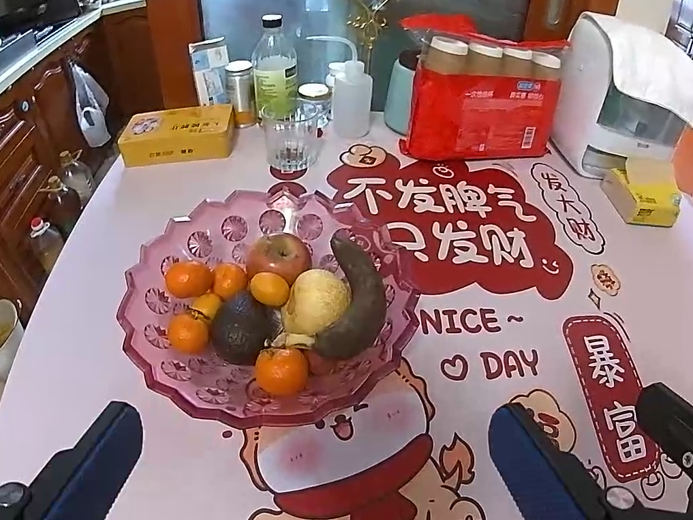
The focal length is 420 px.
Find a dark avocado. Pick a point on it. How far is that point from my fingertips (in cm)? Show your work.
Where the fingertips would meet: pixel (309, 398), depth ≈ 13.1 cm
Dark avocado: pixel (245, 328), depth ≈ 36.4 cm
Forward = object depth - fingertip depth = 36.4 - 13.1 = 23.3 cm
Right of the fingertips ≈ -5.6 cm
Down from the fingertips ≈ 0.0 cm
Straight-line distance = √(forward² + right² + down²) = √(23.3² + (-5.6)² + 0.0²) = 24.0 cm
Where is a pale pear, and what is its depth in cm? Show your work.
Location: (317, 300)
Opposite edges: (290, 295), (341, 315)
Size in the image = √((341 - 290)² + (315 - 295)²) = 55 px
Actual size ≈ 4.8 cm
Distance = focal length × actual size / size in the image = 420 × 4.8 / 55 = 36.7 cm
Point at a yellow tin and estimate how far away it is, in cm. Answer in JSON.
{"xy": [177, 137], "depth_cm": 59.6}
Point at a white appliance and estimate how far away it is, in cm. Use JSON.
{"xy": [596, 99], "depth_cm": 51.2}
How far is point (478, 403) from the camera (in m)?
0.373
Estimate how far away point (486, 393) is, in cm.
37.9
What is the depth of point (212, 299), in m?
0.400
